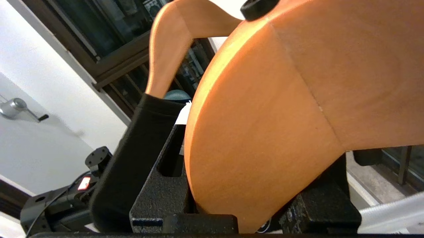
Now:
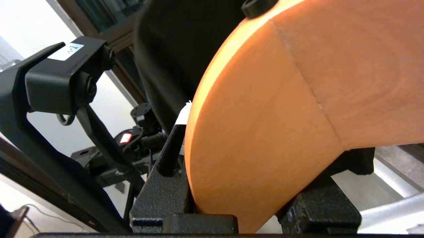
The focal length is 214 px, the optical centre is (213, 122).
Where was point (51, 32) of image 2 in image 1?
[48, 66]
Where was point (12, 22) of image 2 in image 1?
[10, 59]
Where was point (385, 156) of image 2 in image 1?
[378, 193]
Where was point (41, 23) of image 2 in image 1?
[38, 58]
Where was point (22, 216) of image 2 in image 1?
out of view
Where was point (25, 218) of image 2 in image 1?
out of view
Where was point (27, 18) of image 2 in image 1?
[24, 53]
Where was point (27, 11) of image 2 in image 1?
[24, 47]
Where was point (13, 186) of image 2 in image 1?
[14, 222]
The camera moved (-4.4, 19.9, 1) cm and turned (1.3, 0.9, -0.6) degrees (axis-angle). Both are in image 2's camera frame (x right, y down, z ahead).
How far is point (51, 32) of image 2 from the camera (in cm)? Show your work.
Match in image 1: (48, 66)
Lens distortion: small
Corrected for the turn = (48, 66) rotated by (-1.3, -0.9, 0.6) degrees = (44, 69)
Disparity in y = 69 − 32 = 37 px
Pixels from centre = 69 − 122 = -53 px
Depth = (focal length × move down − pixels from centre × move ahead) / disparity = (214 × 19.9 − (-53) × 1) / 37 = (4258.6 − (-53)) / 37 = 4311.6 / 37 = 116.5 cm
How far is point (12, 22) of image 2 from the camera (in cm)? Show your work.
Match in image 1: (10, 59)
Lens distortion: small
Corrected for the turn = (10, 59) rotated by (-1.3, -0.9, 0.6) degrees = (6, 61)
Disparity in y = 61 − 22 = 39 px
Pixels from centre = 61 − 122 = -61 px
Depth = (focal length × move down − pixels from centre × move ahead) / disparity = (214 × 19.9 − (-61) × 1) / 39 = (4258.6 − (-61)) / 39 = 4319.6 / 39 = 110.8 cm
